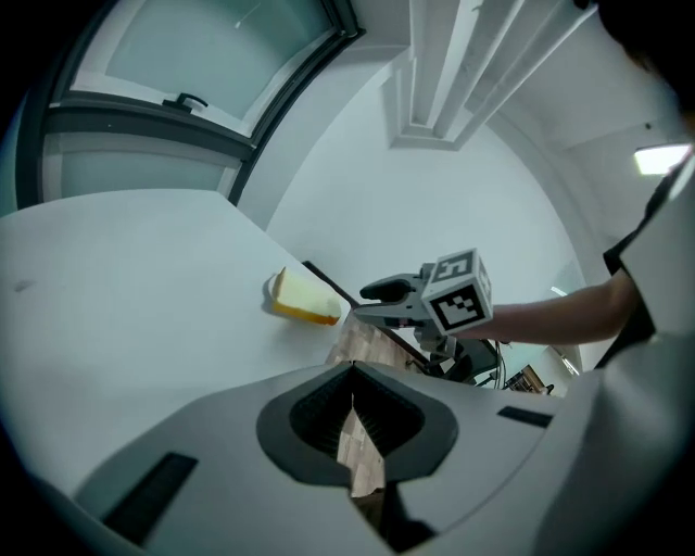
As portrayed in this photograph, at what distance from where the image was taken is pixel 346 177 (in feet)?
3.792

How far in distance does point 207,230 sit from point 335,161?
0.835 meters

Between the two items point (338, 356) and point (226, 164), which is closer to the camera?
point (226, 164)

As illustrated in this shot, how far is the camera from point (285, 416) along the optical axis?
48 mm

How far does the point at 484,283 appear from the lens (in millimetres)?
151

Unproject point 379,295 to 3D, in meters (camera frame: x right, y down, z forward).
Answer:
(0.055, 0.029, 0.292)

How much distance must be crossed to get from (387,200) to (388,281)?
4.835 feet

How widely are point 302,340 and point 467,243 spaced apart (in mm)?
1777

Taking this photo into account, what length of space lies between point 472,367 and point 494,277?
97.6 cm

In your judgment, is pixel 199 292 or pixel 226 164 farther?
pixel 226 164

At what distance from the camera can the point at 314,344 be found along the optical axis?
0.275 metres

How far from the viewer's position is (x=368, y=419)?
0.084 m

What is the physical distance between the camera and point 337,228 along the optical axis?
1697mm

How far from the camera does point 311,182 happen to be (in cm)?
81.0

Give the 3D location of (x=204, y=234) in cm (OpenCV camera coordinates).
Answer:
(-31.1, -9.9, 28.0)

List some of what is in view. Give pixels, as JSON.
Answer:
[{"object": "bread", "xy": [305, 300]}]

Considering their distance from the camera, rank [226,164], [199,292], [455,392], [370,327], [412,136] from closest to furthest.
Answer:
[455,392] → [199,292] → [226,164] → [412,136] → [370,327]

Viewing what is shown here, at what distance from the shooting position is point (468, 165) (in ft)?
3.862
